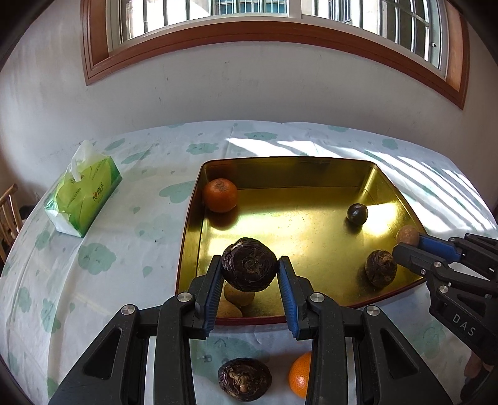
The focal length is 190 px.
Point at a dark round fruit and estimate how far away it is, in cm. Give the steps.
Position in the image: (249, 266)
Edge pixels: (225, 249), (271, 281)
Apparent size = sqrt((271 - 225)^2 + (281 - 249)^2) = 56 px
Actual size ≈ 3.4 cm
Depth = focal length * actual size / apparent size = 190 * 3.4 / 56 = 11.5 cm
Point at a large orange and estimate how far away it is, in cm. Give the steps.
Position in the image: (220, 196)
Edge pixels: (220, 178), (220, 212)
Apparent size = 212 - 178 = 34 px
Actual size ≈ 3.9 cm
Depth = focal length * actual size / apparent size = 190 * 3.9 / 34 = 21.8 cm
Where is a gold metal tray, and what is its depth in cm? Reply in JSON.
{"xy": [294, 201], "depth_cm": 24.0}
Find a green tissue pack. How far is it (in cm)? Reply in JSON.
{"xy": [92, 176], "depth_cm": 21.9}
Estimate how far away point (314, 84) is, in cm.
45.4
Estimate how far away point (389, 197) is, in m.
0.201
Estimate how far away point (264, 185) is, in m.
0.251
